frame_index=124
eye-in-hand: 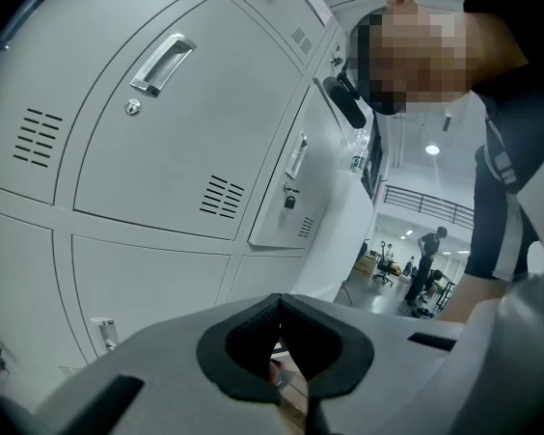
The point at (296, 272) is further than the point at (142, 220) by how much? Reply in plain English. Something like 0.331 m.
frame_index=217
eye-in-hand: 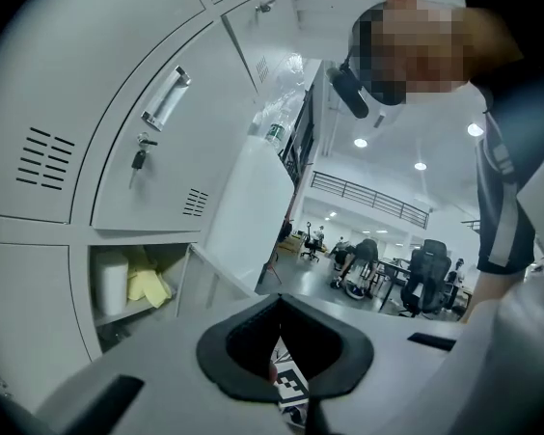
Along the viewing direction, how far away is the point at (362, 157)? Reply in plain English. Somewhere near 4.872 m.
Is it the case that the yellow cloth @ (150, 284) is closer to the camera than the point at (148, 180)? no
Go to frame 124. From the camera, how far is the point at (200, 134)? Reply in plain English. Roughly 0.185 m.
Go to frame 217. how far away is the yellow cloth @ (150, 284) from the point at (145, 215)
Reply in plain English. About 0.240 m apart.
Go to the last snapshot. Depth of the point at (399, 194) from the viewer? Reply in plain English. It's 4.306 m away.
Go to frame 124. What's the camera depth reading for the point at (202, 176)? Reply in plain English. About 0.205 m.
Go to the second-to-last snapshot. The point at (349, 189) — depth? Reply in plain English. About 0.504 m.
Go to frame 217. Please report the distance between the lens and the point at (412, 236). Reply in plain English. Estimated at 4.050 m.
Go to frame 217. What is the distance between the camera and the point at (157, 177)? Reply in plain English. Around 0.212 m.
